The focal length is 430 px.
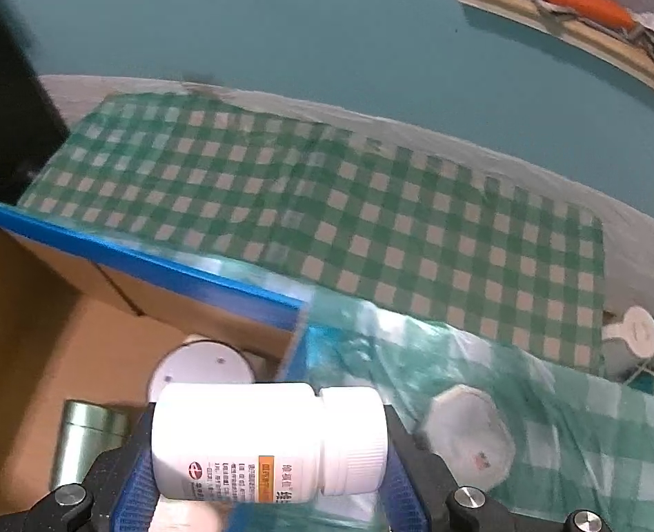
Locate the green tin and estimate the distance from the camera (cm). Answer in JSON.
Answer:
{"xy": [87, 441], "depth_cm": 20.4}

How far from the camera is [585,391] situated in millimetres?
267

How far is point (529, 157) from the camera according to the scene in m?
0.728

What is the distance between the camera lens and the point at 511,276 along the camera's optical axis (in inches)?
27.56

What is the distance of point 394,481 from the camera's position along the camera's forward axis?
3.46 inches

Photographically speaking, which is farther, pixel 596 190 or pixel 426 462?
pixel 596 190

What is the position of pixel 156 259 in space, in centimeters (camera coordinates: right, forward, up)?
(-7.5, 18.0, 0.4)

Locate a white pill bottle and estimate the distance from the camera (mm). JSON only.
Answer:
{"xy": [270, 444], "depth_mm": 90}

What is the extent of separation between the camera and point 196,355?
0.708 ft

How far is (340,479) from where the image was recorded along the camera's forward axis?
0.094 metres

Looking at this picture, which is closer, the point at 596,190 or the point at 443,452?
the point at 443,452

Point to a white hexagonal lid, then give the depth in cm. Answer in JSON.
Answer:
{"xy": [470, 437], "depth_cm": 23.4}

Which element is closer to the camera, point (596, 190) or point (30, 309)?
point (30, 309)

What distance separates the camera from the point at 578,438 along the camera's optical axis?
9.90 inches

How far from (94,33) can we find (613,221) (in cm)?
118.1

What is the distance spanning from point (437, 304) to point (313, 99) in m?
0.454

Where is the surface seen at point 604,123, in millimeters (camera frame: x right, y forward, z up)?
(478, 585, 249)

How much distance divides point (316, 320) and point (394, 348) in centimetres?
5.6

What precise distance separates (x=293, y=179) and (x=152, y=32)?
1.435ft

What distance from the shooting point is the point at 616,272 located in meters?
0.858
